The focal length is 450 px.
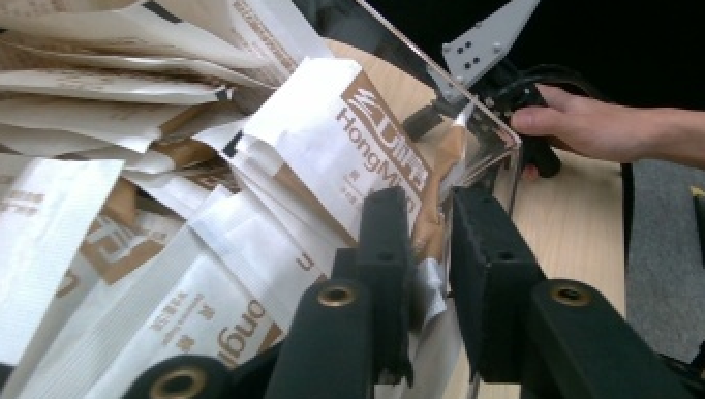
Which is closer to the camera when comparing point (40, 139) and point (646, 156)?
point (40, 139)

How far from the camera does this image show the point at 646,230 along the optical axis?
3.949ft

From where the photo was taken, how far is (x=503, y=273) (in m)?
0.074

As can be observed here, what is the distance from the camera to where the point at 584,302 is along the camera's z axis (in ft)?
0.216

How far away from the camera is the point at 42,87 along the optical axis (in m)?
0.109

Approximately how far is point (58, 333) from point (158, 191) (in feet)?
0.134

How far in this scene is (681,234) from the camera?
1.206 metres

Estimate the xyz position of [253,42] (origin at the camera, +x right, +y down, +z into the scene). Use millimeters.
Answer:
(-31, -49, 142)

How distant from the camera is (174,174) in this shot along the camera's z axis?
0.396ft

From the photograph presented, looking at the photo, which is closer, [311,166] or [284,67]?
[311,166]

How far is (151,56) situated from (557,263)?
0.335 metres

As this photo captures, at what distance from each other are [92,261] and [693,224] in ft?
5.122

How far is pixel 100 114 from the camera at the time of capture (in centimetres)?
11.5

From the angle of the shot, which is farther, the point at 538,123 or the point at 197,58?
the point at 538,123

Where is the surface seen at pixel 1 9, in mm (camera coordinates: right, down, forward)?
(-97, -53, 131)

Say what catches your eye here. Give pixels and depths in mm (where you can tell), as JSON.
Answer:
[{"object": "clear box wall", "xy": [482, 156]}, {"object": "brown-white sachet", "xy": [360, 143], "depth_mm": 123}]

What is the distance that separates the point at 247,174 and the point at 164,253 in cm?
2.6

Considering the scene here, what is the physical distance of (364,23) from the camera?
140 mm
